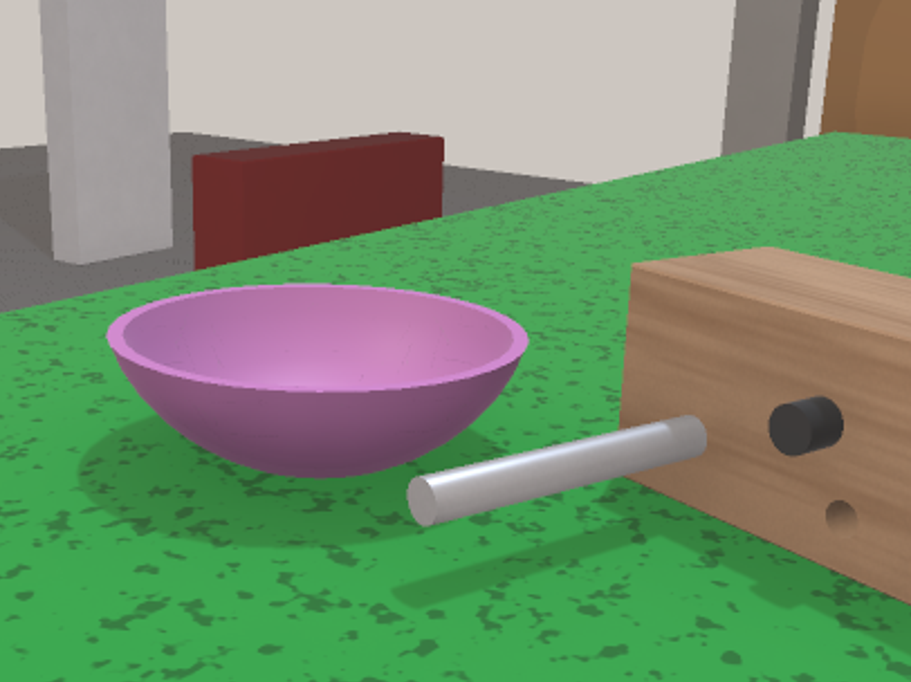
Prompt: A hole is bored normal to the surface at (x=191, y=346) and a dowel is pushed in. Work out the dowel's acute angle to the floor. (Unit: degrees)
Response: 33 degrees

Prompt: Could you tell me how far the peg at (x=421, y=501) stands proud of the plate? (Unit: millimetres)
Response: 61 mm

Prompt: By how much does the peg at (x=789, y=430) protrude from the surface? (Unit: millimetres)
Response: 8 mm

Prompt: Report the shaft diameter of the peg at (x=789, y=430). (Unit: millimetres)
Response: 9 mm

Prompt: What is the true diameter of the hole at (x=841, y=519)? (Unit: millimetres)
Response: 7 mm

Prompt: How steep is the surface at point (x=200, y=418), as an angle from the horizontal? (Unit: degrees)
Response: 57 degrees

